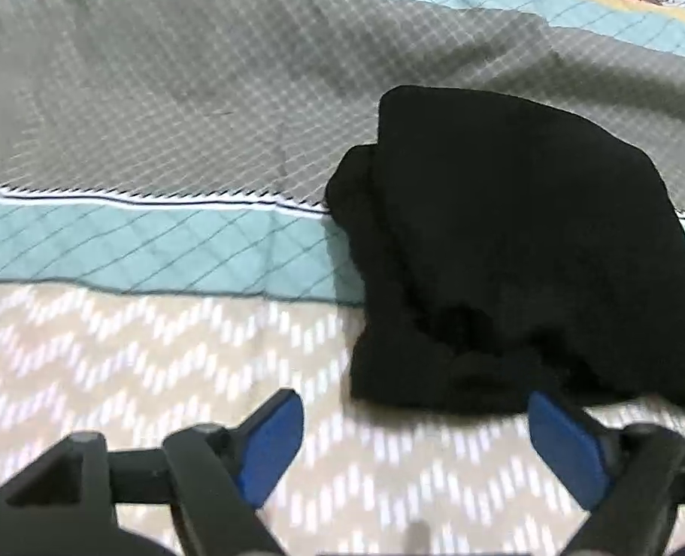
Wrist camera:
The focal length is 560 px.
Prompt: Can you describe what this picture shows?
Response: A bunched or folded piece of dark cloth lies on a patterned fabric surface, with two gripper fingers visible at the bottom of the view.

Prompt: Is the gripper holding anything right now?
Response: No, the gripper is open and there is nothing between its fingers.

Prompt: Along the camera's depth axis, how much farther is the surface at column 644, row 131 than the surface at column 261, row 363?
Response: The surface at column 644, row 131 sits deeper in the scene than the surface at column 261, row 363, by 0.173 meters.

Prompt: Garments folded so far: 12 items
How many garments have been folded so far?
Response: 12 items have been folded so far.

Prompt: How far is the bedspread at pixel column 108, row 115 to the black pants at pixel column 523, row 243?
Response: In the real scene, the bedspread at pixel column 108, row 115 and the black pants at pixel column 523, row 243 are separated by 0.345 meters, point to point.

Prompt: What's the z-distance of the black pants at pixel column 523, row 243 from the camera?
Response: Relative to the camera, the black pants at pixel column 523, row 243 sit at a depth of 0.269 meters.

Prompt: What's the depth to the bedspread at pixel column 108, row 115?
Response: The distance between the lens and the bedspread at pixel column 108, row 115 is 0.422 meters.

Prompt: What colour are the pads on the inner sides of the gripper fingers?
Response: Dark blue.

